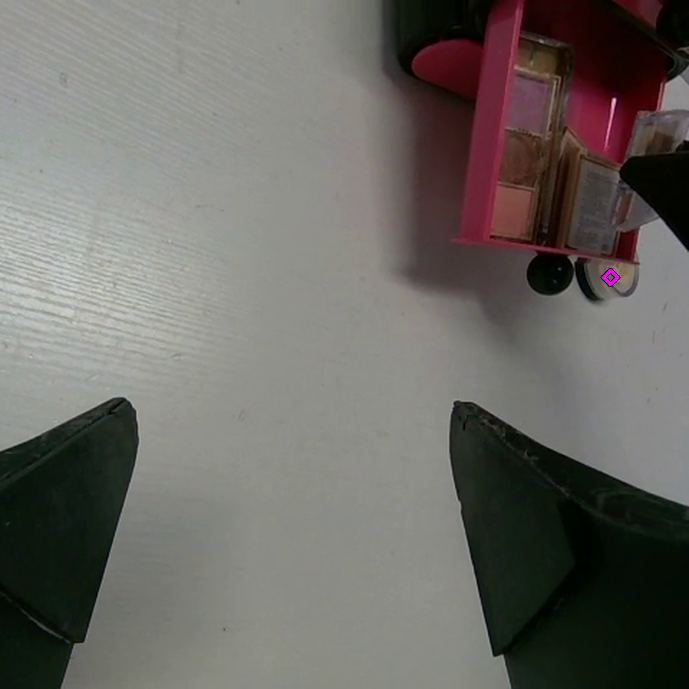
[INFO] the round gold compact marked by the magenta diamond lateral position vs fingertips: right by 269 mm
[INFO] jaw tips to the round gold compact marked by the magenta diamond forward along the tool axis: 284 mm
